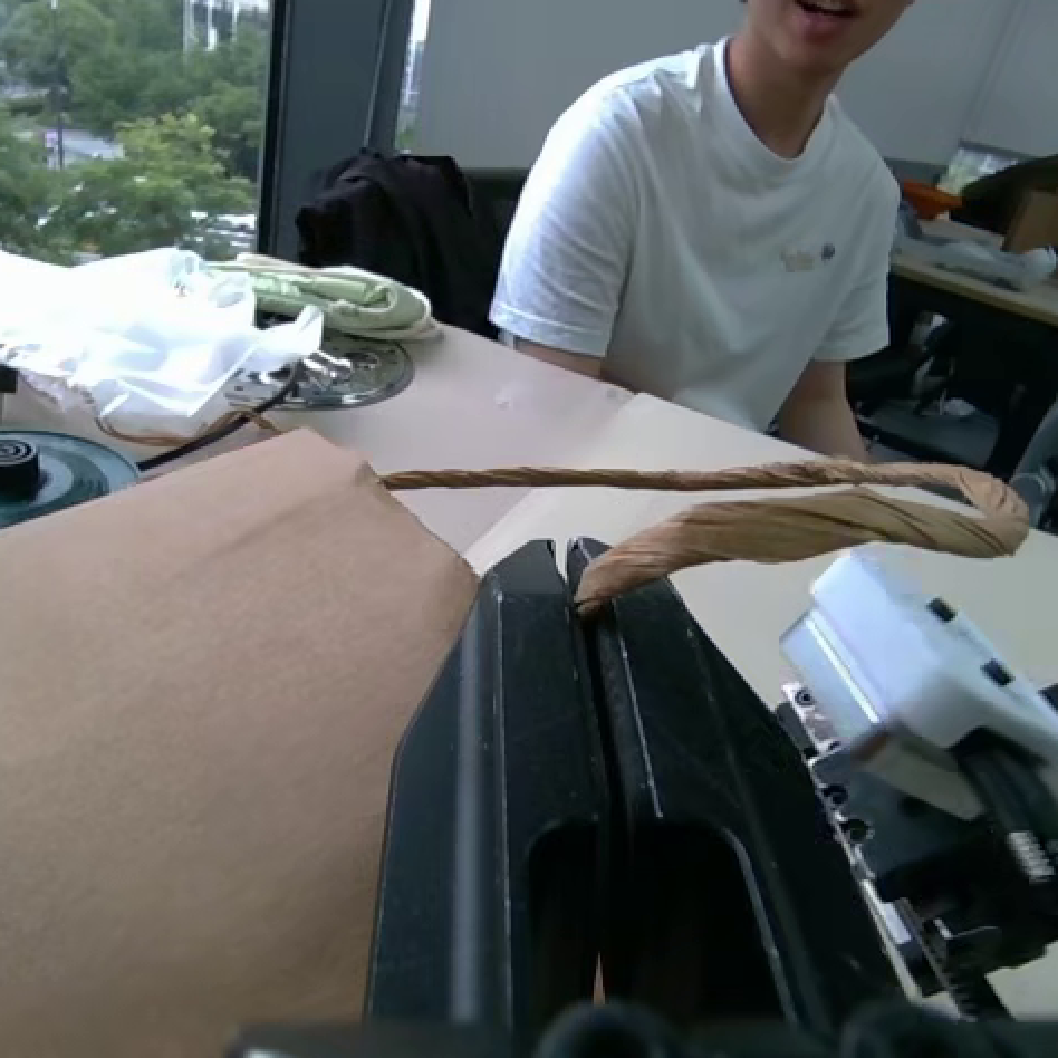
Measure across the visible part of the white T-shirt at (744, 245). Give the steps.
True size ≈ 39.6 cm
Opposite edges: (542, 154), (884, 308)
Apparent size = √((884 - 542)² + (308 - 154)²) = 375 px
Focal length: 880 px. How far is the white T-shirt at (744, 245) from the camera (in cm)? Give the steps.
Depth = focal length × true size / apparent size = 880 × 39.6 / 375 = 92.9 cm
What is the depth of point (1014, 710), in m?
0.166
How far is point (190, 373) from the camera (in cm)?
53.5
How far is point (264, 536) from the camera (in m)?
0.121
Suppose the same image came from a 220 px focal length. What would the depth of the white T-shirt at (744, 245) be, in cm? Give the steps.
Depth = focal length × true size / apparent size = 220 × 39.6 / 375 = 23.2 cm
